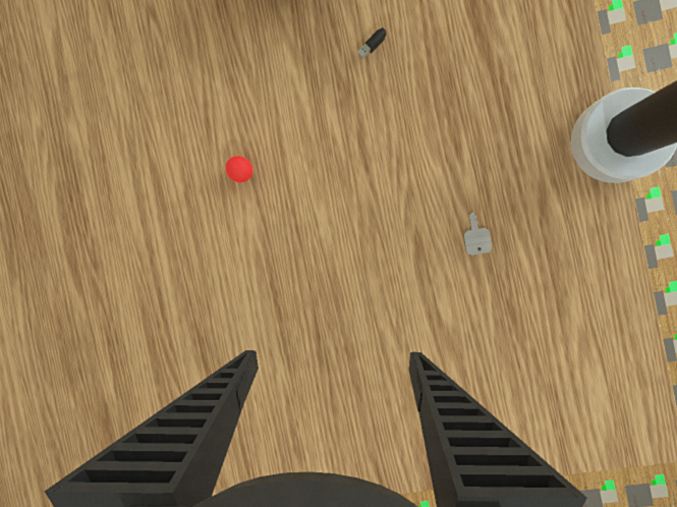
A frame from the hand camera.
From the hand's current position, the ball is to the left.
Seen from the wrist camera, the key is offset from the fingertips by 14.3 cm right.
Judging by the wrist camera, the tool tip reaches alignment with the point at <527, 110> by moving up.
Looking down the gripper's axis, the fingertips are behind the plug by 27.5 cm.
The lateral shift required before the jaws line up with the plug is 2.9 cm right.
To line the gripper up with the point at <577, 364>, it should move 25.0 cm right and 12.9 cm down.
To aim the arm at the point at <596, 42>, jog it 26.1 cm right and 18.9 cm up.
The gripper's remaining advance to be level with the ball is 22.5 cm.
